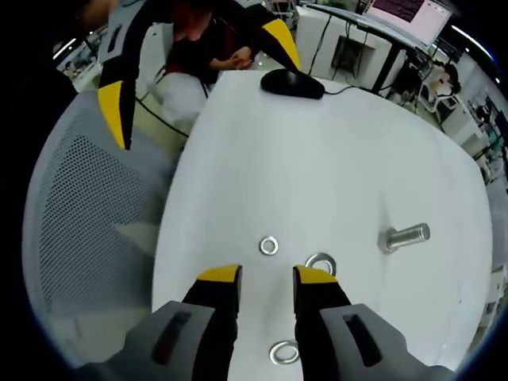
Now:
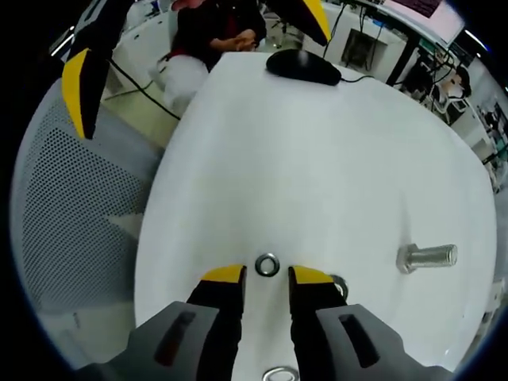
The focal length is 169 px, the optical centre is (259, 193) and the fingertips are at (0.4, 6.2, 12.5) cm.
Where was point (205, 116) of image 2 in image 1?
[210, 131]
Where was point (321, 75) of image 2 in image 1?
[308, 90]
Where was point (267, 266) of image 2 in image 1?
[268, 246]
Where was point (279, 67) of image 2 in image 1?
[271, 85]
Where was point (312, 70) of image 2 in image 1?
[299, 87]
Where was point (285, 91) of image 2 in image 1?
[277, 107]
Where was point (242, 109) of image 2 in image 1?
[242, 125]
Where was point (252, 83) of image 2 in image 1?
[248, 101]
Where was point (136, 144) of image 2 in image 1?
[154, 152]
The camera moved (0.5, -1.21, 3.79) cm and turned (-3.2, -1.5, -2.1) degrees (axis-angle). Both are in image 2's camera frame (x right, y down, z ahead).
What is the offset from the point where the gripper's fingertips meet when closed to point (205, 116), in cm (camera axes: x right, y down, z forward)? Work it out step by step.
Same point in image 1: (210, 131)
Lens distortion: too large to triangulate
Estimated depth: about 17.0 cm
Right of the camera: about -6.2 cm
Down from the camera: about -8.8 cm
Offset = (right, down, depth) - fingertips = (-6.2, -8.8, 17.0) - (0.4, 6.2, 12.5) = (-6.6, -15.0, 4.5) cm
Between the fingers? no
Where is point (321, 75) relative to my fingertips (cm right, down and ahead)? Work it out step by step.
Same point in image 1: (308, 90)
Lens distortion: too large to triangulate
Estimated depth: about 17.9 cm
Right of the camera: about 8.6 cm
Down from the camera: about -16.4 cm
Offset = (right, down, depth) - fingertips = (8.6, -16.4, 17.9) - (0.4, 6.2, 12.5) = (8.2, -22.6, 5.4) cm
Between the fingers? no
